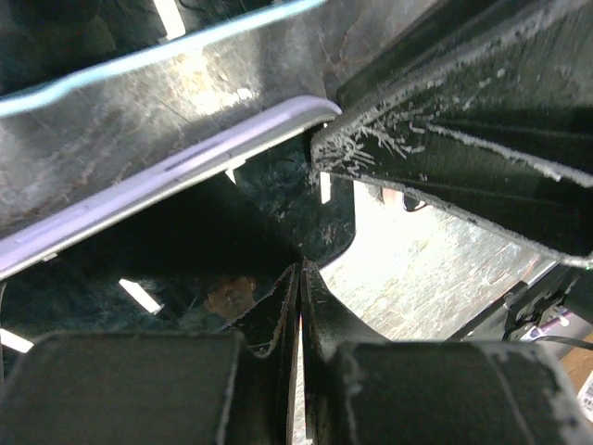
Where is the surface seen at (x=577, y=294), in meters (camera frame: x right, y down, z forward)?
(0.284, 0.072, 0.370)

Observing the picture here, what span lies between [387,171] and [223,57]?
0.197 ft

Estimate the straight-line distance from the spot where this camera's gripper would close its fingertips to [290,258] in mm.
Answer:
6

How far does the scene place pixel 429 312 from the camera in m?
0.27

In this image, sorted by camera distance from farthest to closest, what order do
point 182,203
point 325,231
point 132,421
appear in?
point 325,231 > point 182,203 > point 132,421

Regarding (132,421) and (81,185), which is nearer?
(132,421)

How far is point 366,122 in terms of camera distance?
0.334 feet

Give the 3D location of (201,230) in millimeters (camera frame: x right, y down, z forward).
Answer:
(-34, 2, 122)

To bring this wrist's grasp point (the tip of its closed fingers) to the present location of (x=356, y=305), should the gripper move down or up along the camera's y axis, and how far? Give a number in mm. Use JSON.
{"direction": "down", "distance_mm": 28}

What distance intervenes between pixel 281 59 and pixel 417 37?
0.04 meters

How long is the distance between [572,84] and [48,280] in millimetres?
138

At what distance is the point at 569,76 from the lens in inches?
2.84

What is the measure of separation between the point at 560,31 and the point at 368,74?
5.9 cm

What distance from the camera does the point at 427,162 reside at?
4.04 inches

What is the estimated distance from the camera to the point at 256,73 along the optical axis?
0.12 metres

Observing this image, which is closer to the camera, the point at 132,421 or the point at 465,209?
the point at 132,421

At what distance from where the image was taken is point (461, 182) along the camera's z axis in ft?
0.34

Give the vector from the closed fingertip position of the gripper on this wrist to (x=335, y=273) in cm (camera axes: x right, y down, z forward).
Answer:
(1.9, 0.7, 3.6)

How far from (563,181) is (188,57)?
0.10m

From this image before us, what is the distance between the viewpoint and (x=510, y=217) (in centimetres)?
9.6

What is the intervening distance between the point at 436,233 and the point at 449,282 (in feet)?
0.20

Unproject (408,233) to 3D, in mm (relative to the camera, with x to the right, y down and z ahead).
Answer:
(59, 5, 202)

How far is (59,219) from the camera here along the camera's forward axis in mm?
98

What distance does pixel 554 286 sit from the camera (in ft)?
1.22

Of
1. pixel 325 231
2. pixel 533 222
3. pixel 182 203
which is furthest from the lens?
pixel 325 231

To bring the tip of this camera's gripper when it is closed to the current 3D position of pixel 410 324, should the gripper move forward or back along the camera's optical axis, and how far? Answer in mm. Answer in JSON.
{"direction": "forward", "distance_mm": 109}
